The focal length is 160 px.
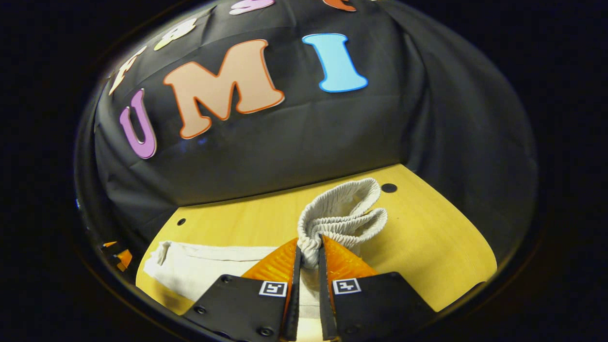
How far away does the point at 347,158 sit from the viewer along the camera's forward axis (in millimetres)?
621

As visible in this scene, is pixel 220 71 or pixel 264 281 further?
pixel 220 71

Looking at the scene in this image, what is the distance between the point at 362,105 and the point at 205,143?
2.008 ft

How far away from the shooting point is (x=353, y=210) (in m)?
0.21

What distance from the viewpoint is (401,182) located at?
545 mm

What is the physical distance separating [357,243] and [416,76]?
767 millimetres

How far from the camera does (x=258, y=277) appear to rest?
69 mm

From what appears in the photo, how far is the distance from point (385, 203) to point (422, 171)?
1.294 feet

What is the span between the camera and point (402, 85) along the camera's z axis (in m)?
0.45

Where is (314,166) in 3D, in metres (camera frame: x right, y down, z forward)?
(0.041, -0.020, 0.625)

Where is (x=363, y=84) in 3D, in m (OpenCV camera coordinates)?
(0.212, -0.357, 0.453)

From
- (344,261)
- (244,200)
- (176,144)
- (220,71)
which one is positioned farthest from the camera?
(244,200)

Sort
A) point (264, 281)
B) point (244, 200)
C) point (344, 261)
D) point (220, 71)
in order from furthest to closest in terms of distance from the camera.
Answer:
point (244, 200) > point (220, 71) > point (344, 261) > point (264, 281)

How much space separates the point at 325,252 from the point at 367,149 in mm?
586

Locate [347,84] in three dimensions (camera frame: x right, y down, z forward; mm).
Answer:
(149, -346, 451)

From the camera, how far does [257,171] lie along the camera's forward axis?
611mm

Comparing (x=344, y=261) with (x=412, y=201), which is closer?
(x=344, y=261)

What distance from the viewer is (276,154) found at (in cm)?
57.6

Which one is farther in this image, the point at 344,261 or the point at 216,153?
the point at 216,153

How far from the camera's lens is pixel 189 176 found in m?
0.58

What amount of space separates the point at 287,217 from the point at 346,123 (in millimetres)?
444

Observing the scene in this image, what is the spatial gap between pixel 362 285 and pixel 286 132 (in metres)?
0.53

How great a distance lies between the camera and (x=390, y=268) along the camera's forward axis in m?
0.25
